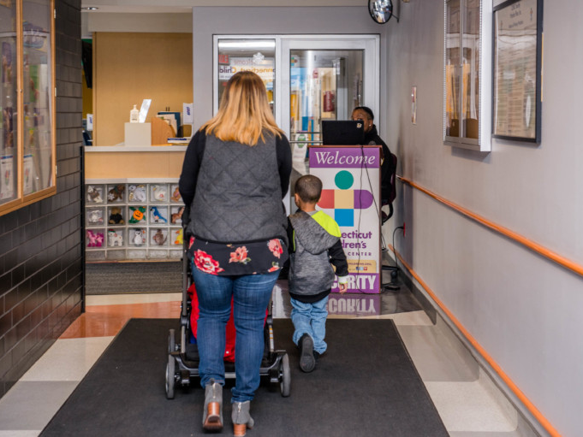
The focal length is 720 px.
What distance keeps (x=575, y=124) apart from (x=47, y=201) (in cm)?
323

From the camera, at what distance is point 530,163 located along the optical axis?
3.08 meters

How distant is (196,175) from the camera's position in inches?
125

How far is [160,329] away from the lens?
15.8 feet

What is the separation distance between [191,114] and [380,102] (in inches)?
86.3

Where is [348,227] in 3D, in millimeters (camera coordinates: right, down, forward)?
(466, 71, 5901)

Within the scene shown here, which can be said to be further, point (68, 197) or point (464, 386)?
point (68, 197)

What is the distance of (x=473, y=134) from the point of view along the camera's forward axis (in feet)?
12.6

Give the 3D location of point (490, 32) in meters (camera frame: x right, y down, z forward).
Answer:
(1.02, -0.95, 3.65)

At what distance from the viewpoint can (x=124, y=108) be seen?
35.8 ft

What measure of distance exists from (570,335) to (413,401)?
3.59ft

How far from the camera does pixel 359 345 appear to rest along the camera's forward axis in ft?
14.7

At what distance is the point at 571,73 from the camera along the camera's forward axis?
2.60 m

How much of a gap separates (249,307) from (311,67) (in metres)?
5.29

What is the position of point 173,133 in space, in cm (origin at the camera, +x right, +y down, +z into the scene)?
(-136, -98, 826)

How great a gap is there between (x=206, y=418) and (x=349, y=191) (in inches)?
124

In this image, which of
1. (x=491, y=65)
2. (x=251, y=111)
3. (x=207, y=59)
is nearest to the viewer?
(x=251, y=111)

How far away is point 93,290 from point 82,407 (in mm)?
2786

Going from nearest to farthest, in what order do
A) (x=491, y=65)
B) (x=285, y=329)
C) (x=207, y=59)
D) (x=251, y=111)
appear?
(x=251, y=111)
(x=491, y=65)
(x=285, y=329)
(x=207, y=59)

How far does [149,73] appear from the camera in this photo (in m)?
10.9

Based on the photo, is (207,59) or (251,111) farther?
(207,59)

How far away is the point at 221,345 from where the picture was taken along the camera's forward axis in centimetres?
323
